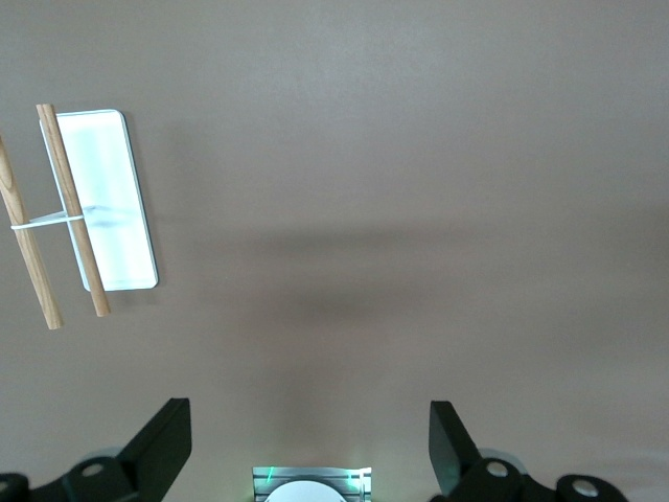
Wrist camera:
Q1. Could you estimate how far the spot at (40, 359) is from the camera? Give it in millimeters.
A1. 632 millimeters

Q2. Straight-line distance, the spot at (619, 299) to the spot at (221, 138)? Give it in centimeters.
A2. 59.3 centimeters

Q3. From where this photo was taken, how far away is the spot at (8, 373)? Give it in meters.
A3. 0.642 meters

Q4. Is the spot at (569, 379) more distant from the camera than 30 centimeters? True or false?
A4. True

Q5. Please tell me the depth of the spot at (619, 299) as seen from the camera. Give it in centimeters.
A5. 57.0 centimeters

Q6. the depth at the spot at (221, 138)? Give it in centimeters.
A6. 52.1 centimeters

